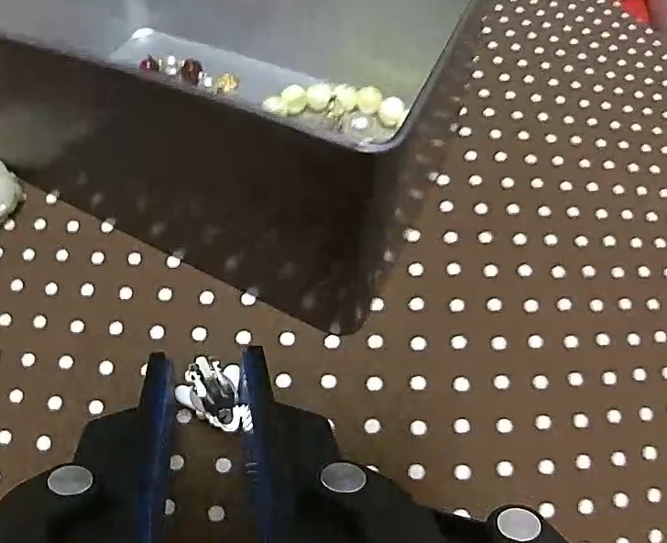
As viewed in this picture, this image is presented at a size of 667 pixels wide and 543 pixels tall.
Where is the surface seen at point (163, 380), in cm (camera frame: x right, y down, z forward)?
(-3.2, 2.1, 10.4)

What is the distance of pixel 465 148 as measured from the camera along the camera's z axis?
19.9 cm

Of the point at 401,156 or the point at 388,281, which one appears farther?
the point at 388,281

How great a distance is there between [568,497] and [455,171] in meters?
0.112

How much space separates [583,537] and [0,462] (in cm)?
15.4

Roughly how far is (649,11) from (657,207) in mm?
1299

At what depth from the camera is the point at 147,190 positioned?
141 millimetres

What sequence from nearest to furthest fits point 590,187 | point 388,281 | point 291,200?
point 291,200 < point 388,281 < point 590,187

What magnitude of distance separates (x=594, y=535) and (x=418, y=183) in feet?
0.343

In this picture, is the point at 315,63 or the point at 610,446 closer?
the point at 610,446

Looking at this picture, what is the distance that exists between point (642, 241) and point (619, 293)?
28 millimetres

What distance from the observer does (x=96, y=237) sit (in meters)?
0.166

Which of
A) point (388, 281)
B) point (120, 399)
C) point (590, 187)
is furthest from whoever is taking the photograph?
point (590, 187)

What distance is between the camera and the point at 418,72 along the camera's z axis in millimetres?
186

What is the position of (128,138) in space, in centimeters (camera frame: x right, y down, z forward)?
(-4.8, -3.2, 12.7)

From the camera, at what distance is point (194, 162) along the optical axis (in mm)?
122

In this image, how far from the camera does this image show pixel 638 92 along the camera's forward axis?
0.232m

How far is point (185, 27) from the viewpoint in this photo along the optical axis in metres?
0.215

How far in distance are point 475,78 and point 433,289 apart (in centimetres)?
10.7

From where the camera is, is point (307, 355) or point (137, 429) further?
point (307, 355)

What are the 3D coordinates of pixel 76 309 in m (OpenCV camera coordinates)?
(-0.073, 0.012, 0.152)

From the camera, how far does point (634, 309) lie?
166 millimetres

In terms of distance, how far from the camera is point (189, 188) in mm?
132
